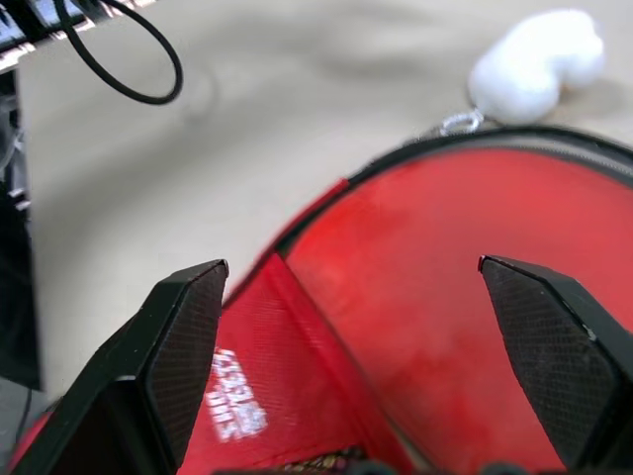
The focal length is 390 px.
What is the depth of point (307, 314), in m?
0.17
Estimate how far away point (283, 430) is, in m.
0.15
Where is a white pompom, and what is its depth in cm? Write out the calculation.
Pixel: (552, 51)
Opposite edges: (511, 30), (558, 98)
Size in pixels = √((558 − 511)² + (98 − 30)²) = 83 px
Real size ≈ 4.7 cm
Depth = focal length × real size / size in pixels = 390 × 4.7 / 83 = 22.1 cm
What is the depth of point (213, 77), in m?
0.33
